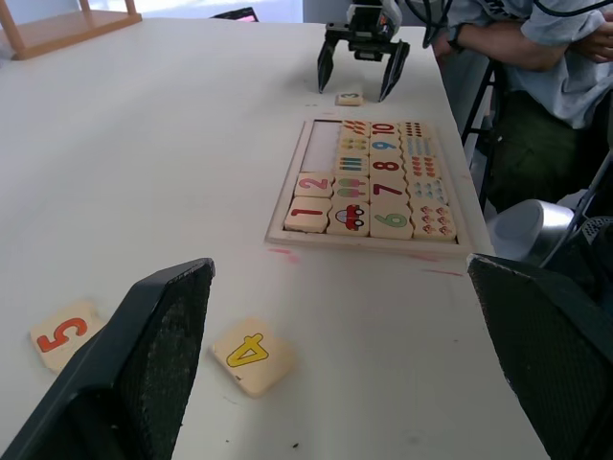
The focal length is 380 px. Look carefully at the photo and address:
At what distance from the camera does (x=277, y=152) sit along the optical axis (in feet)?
1.129

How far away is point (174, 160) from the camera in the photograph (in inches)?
13.27

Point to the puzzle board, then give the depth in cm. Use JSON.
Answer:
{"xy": [370, 241], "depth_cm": 23.8}

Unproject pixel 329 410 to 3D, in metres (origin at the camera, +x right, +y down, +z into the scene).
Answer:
(0.010, 0.078, 0.160)

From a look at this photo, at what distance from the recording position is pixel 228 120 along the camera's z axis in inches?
16.01

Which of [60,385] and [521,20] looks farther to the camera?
[521,20]

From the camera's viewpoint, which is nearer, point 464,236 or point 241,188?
point 464,236

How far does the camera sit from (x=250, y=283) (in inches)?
8.61

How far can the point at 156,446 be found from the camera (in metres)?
0.066

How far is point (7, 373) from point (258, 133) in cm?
27.6

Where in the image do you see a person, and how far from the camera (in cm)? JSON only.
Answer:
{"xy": [521, 48], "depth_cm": 100.3}

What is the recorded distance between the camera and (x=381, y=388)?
0.167 meters

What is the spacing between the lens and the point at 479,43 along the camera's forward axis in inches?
42.74

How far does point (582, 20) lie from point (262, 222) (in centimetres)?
107.4

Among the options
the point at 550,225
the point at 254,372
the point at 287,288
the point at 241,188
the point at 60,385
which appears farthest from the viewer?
the point at 550,225

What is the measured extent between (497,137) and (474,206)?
1023 millimetres

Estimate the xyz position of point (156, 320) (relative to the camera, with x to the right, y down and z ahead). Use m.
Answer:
(-0.027, 0.016, 0.067)

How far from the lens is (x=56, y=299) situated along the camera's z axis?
0.693 feet

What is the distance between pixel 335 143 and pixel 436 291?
0.186 meters
